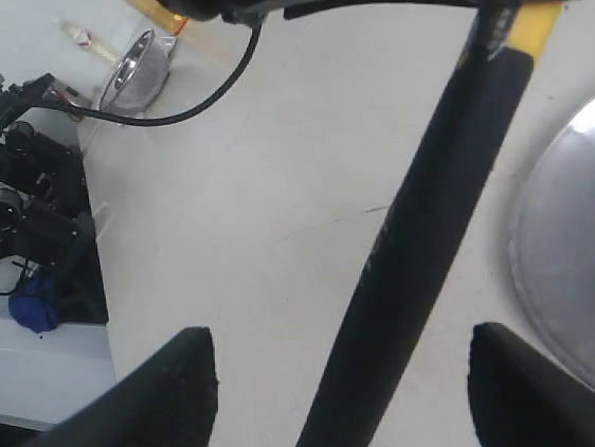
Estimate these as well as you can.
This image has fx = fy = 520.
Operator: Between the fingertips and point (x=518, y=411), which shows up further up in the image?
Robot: The fingertips.
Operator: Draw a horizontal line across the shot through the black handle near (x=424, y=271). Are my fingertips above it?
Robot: No.
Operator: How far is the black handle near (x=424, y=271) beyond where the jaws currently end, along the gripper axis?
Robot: Roughly 10 mm.
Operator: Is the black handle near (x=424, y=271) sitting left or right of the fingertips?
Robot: Right.
